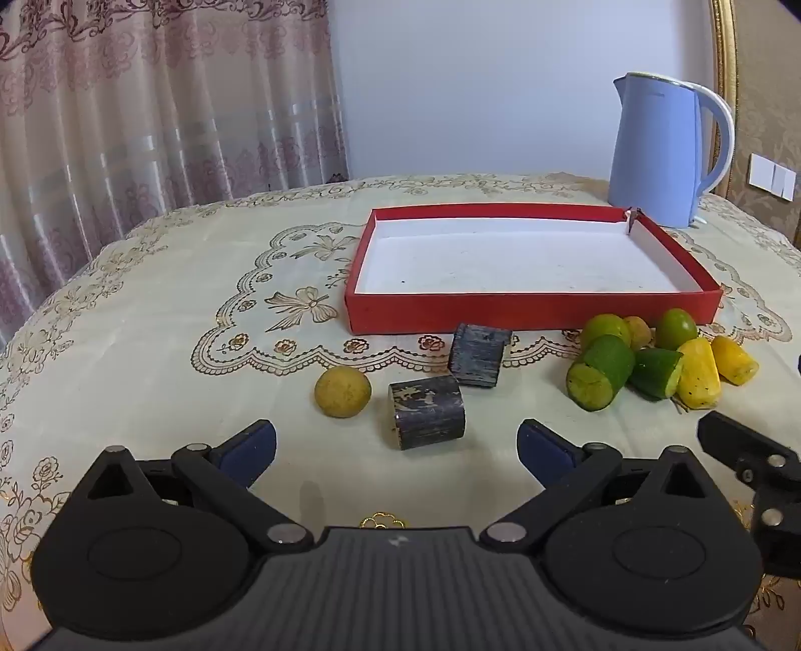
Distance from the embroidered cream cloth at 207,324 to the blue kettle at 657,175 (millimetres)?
Around 607mm.
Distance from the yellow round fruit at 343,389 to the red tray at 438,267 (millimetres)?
Around 185mm.
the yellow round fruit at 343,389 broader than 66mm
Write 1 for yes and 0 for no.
0
